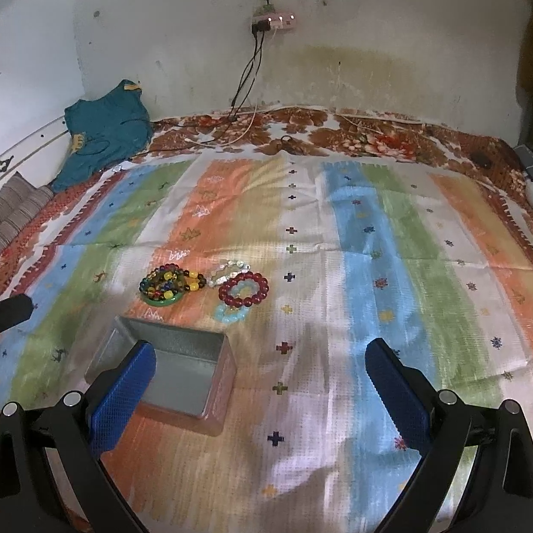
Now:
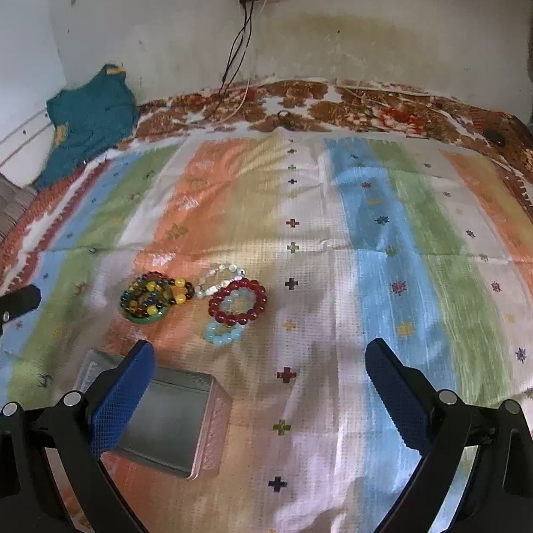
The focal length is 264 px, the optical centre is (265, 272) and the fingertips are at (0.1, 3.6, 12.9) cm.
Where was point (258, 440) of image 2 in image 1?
[259, 399]
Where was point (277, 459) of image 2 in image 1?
[275, 416]
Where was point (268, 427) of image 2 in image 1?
[268, 388]
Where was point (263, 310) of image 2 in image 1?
[265, 296]
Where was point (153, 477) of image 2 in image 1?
[160, 434]
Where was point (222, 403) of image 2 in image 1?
[228, 370]
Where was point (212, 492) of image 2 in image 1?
[215, 448]
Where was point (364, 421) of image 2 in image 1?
[352, 386]
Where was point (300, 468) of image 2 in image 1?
[295, 424]
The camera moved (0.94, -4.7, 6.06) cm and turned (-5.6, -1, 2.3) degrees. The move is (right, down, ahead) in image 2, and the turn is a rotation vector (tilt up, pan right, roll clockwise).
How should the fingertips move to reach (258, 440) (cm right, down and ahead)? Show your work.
In image 1: (259, 399)
Lens distortion: too large to triangulate
Estimated depth ≈ 21.3 cm
Right of the camera ≈ -0.6 cm
Down from the camera ≈ 15.9 cm
From the fingertips = (right, down, depth) - fingertips = (-0.6, 15.9, 21.3) - (0.1, 3.6, 12.9) = (-0.7, 12.3, 8.4) cm
Between the fingers? no
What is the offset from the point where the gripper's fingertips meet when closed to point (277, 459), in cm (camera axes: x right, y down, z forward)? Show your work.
In image 1: (275, 416)
Lens distortion: too large to triangulate
Estimated depth ≈ 19.7 cm
Right of the camera ≈ 1.1 cm
Down from the camera ≈ 17.1 cm
From the fingertips = (right, down, depth) - fingertips = (1.1, 17.1, 19.7) - (0.1, 3.6, 12.9) = (1.0, 13.5, 6.8) cm
Between the fingers? no
